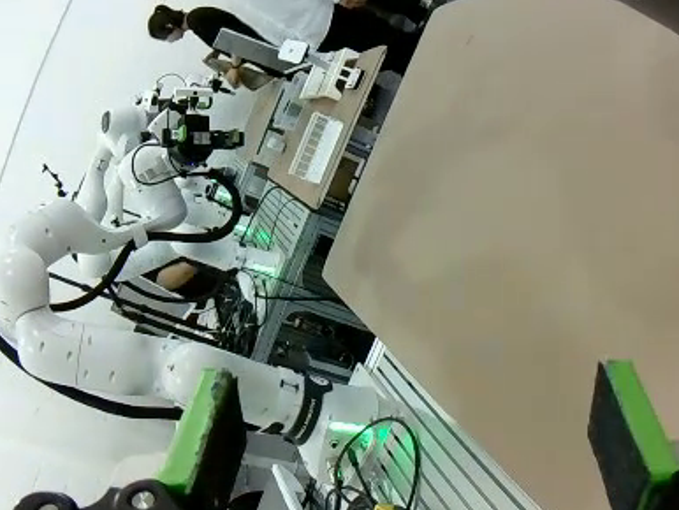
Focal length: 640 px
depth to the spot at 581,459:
48.1 cm
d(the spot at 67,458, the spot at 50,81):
225.7 cm
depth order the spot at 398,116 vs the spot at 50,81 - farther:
The spot at 50,81
